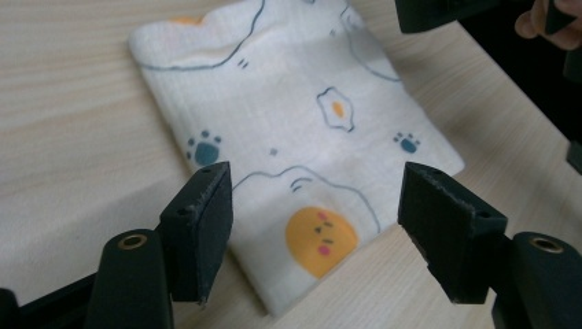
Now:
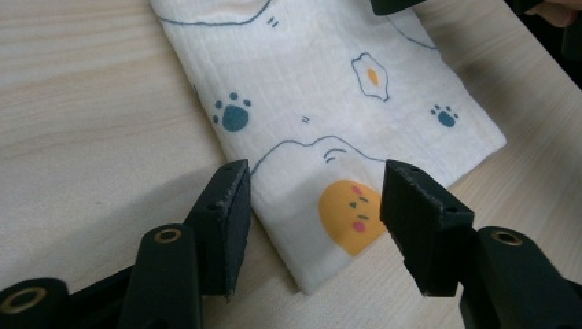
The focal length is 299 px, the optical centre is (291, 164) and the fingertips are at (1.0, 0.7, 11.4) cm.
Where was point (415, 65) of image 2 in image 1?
[378, 96]
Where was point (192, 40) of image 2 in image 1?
[168, 83]
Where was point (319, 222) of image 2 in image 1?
[285, 248]
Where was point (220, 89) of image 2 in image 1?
[192, 128]
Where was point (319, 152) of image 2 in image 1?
[286, 182]
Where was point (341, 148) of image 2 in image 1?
[307, 177]
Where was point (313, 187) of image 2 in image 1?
[279, 215]
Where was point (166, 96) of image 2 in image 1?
[144, 135]
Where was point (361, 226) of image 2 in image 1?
[326, 250]
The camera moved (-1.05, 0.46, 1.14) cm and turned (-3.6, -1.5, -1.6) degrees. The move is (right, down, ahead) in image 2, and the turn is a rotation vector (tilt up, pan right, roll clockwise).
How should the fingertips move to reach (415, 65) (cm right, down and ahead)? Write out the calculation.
Match in image 1: (378, 96)
Lens distortion: small
Corrected for the turn = (378, 96) rotated by (3.6, 1.5, 1.6) degrees = (390, 78)
Disparity in x = 390 - 415 = -25 px
Pixels from centre = 390 - 291 = 99 px
Depth = (focal length * move right - pixels from centre * move ahead) / disparity = (299 * (-1.05) - 99 * 1.14) / (-25) = (-313.95 - 112.86) / (-25) = -426.81 / (-25) = 17.1 cm
Right of the camera = (x - centre x) * depth / focal length = (415 - 291) * 17.1 / 299 = 7.1 cm
Down from the camera = (y - centre y) * depth / focal length = (65 - 164) * 17.1 / 299 = -5.7 cm
From the fingertips = (right, down, depth) - fingertips = (7.1, -5.7, 17.1) - (1.0, 0.7, 11.4) = (6.1, -6.4, 5.7) cm
Between the fingers? no
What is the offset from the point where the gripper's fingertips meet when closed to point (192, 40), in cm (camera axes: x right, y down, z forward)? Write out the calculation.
Match in image 1: (168, 83)
Lens distortion: small
Corrected for the turn = (168, 83) rotated by (3.6, 1.5, 1.6) degrees = (177, 60)
Disparity in y = 60 - 40 = 20 px
Pixels from centre = 60 - 164 = -104 px
Depth = (focal length * move down - pixels from centre * move ahead) / disparity = (299 * 0.46 - (-104) * 1.14) / 20 = (137.54 - (-118.56)) / 20 = 256.1 / 20 = 12.8 cm
Right of the camera = (x - centre x) * depth / focal length = (192 - 291) * 12.8 / 299 = -4.2 cm
Down from the camera = (y - centre y) * depth / focal length = (40 - 164) * 12.8 / 299 = -5.3 cm
From the fingertips = (right, down, depth) - fingertips = (-4.2, -5.3, 12.8) - (1.0, 0.7, 11.4) = (-5.2, -6.0, 1.4) cm
Between the fingers? no
